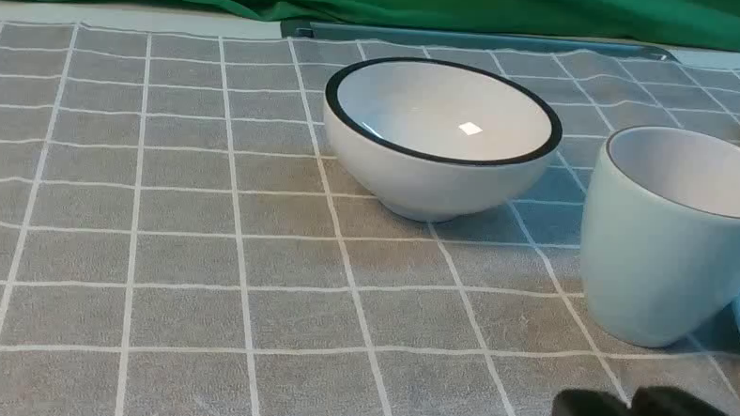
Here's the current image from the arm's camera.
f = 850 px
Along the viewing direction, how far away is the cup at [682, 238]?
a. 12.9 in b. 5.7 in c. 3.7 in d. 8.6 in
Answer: a
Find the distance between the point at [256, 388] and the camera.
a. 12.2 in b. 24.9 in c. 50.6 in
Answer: a
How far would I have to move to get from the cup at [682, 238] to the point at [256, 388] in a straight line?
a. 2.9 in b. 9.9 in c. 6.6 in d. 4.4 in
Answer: c
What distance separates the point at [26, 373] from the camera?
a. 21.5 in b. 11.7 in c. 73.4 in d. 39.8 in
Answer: b
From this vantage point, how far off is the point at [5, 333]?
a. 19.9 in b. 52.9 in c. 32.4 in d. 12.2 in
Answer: d
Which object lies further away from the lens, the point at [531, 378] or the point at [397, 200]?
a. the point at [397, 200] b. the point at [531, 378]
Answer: a
